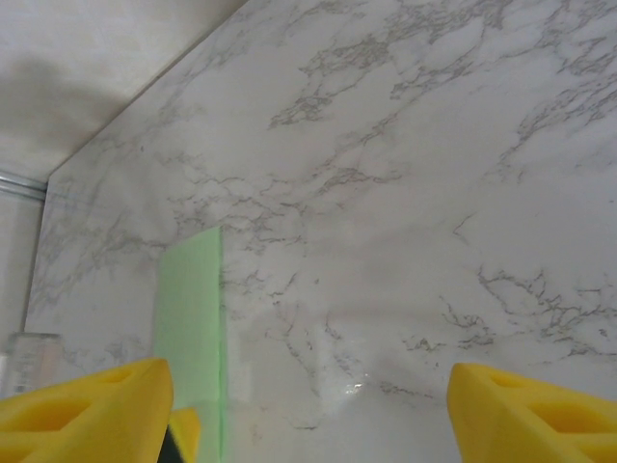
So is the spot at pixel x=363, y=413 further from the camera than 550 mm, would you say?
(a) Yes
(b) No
(b)
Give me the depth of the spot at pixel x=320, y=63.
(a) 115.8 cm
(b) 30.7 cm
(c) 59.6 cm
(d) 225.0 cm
(b)
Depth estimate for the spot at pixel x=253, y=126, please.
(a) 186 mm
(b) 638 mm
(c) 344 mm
(c)
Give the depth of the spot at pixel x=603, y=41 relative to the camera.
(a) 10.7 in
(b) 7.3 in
(b)
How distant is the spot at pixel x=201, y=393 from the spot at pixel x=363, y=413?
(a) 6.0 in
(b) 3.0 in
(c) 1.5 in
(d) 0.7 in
(a)
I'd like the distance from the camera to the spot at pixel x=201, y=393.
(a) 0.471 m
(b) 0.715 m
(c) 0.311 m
(c)
